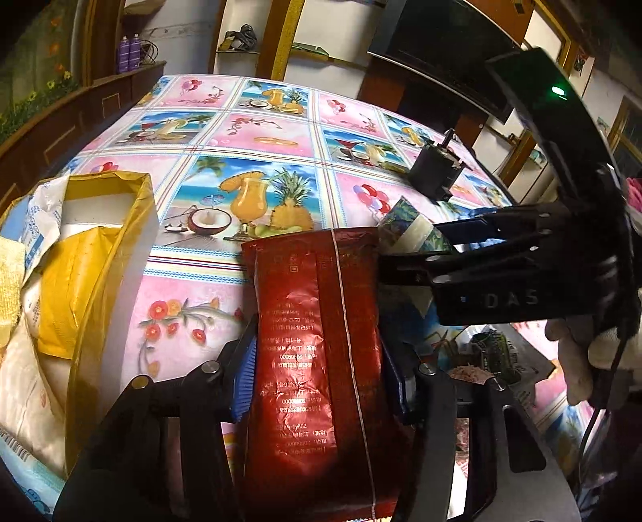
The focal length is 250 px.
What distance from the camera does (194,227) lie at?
0.16 m

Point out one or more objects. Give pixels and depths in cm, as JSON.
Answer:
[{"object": "red foil pouch", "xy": [316, 361], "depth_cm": 9.4}, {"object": "yellow bag", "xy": [104, 249], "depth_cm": 10.0}, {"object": "table", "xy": [273, 133], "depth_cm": 29.0}]

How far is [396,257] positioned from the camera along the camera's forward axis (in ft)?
0.45

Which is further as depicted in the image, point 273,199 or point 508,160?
point 508,160

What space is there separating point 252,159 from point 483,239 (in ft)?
0.74

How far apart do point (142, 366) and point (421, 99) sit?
73.84 inches

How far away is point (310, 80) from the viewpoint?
1216 millimetres

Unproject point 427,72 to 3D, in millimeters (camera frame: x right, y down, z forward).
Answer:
(667, -1163, 1070)

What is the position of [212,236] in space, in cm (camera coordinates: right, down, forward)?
(-7.3, -1.8, 16.0)

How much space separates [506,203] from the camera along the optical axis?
1.321ft

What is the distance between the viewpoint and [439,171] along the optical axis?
0.25 m

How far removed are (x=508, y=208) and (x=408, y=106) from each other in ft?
5.51

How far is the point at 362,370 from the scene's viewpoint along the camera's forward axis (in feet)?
0.30

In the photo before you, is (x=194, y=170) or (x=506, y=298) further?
(x=194, y=170)

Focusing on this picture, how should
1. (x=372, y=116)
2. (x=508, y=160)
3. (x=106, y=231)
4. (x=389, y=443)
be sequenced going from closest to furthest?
(x=389, y=443) < (x=106, y=231) < (x=372, y=116) < (x=508, y=160)

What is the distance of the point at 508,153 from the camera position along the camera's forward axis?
1657mm

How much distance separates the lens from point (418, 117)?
4.692 ft

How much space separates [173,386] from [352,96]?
170.2 cm
